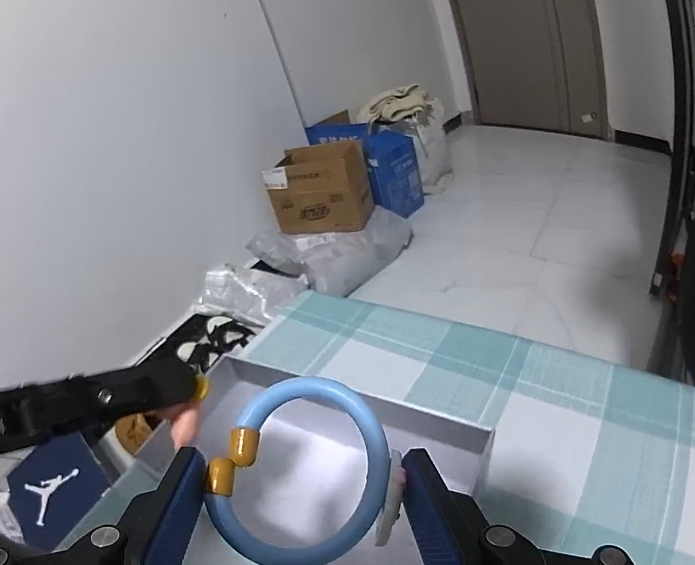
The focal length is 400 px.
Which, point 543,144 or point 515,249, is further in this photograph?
point 543,144

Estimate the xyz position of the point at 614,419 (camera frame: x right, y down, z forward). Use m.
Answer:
(0.185, 0.083, 0.220)

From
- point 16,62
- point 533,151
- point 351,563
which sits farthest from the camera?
point 533,151

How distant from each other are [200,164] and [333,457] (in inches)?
39.09

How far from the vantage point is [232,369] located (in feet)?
0.87

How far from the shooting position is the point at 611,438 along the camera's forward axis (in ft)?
0.69

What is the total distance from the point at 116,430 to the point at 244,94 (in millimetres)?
1011

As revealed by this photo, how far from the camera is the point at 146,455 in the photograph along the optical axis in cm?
20.3

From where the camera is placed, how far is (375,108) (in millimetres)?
1386

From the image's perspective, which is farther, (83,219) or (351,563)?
(83,219)

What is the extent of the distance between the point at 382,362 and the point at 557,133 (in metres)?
2.31

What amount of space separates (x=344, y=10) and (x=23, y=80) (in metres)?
1.22

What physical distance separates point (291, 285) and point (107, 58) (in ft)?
2.63

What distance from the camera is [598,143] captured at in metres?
1.84

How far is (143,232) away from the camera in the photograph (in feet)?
3.09

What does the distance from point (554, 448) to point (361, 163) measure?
3.455ft

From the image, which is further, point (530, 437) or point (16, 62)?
point (16, 62)

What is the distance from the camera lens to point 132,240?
0.92m

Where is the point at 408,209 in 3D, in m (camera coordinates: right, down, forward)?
(0.219, -0.264, 1.423)

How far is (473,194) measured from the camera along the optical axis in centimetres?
151.2

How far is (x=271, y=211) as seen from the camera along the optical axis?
4.217ft

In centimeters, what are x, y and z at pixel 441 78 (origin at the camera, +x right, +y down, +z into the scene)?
(56.9, -120.8, 212.1)

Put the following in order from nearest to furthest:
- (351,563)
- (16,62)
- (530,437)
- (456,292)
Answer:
(351,563), (530,437), (16,62), (456,292)
